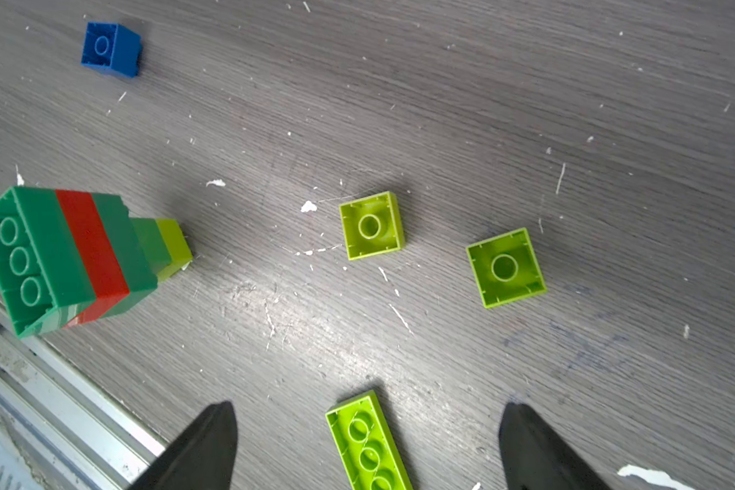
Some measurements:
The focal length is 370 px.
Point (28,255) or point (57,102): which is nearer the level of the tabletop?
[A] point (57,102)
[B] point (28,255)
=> A
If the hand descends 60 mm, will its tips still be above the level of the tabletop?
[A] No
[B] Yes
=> B
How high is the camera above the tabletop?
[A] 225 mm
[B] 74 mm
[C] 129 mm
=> A
